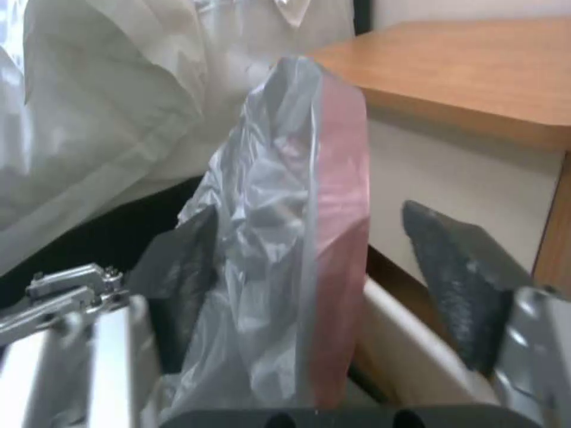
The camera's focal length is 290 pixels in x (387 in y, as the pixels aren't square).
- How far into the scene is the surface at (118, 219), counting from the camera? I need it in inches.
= 16.9
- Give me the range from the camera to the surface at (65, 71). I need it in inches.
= 12.6
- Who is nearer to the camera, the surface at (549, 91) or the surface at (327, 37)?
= surface at (549, 91)
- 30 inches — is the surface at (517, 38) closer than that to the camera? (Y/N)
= Y
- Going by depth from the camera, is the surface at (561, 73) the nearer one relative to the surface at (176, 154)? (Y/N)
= Y
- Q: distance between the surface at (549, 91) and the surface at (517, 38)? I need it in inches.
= 7.0
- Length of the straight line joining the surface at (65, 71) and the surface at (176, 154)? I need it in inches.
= 6.5
